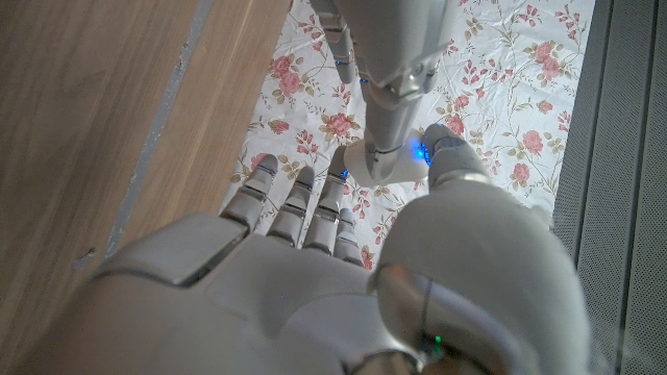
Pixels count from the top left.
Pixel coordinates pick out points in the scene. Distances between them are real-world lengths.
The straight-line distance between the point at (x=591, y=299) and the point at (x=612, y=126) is 82.3 cm.
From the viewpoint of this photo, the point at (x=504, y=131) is 64.0 cm away.
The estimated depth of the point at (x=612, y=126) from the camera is 119.7 cm.
